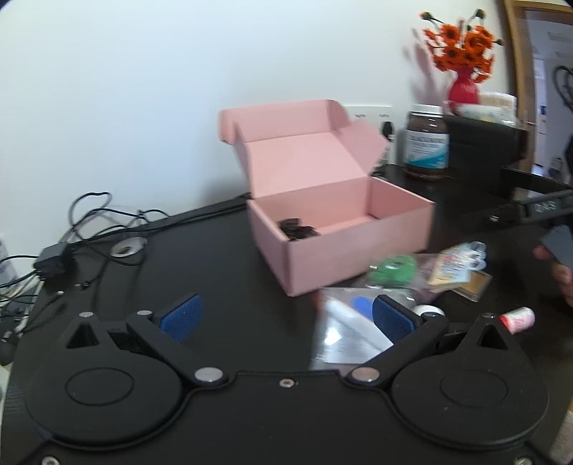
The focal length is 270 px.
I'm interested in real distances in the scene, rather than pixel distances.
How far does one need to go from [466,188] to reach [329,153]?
1.087 feet

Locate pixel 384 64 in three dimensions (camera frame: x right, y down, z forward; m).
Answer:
(0.256, -0.444, 0.567)

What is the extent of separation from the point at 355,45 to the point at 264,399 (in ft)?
2.285

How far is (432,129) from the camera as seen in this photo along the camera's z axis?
0.461m

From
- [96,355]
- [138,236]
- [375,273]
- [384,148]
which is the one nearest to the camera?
[96,355]

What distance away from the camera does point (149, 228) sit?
39.7cm

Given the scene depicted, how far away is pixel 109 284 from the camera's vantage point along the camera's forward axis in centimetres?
27.0

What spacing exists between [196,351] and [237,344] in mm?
34

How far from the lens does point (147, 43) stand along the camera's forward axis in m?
0.334

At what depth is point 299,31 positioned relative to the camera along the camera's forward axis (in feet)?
1.471

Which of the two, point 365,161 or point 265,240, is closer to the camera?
point 265,240

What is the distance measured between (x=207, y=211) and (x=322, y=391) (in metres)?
0.416

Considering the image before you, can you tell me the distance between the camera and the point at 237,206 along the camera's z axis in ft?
1.487

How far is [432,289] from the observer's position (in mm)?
171

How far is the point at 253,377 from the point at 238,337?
0.149 metres

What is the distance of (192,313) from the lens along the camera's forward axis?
11.9 cm

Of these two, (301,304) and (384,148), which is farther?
(384,148)

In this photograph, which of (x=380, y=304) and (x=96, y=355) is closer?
(x=96, y=355)

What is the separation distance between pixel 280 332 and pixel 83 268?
309 millimetres

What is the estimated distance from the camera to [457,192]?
0.448m

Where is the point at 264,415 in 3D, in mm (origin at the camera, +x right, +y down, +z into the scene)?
(-5, 38, 47)

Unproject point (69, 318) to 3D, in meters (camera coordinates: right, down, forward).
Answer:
(-0.238, 0.093, 0.210)

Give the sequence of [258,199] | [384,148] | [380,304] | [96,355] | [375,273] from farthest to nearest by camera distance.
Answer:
[384,148], [258,199], [375,273], [380,304], [96,355]
